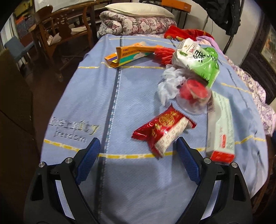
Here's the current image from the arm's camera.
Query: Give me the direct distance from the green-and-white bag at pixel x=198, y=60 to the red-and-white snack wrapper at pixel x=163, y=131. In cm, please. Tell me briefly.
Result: approx 11.7 centimetres
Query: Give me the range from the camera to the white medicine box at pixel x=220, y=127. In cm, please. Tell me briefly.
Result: 10.9 centimetres.
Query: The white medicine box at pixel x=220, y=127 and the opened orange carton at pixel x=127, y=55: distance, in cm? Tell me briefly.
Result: The distance is about 18.5 centimetres.
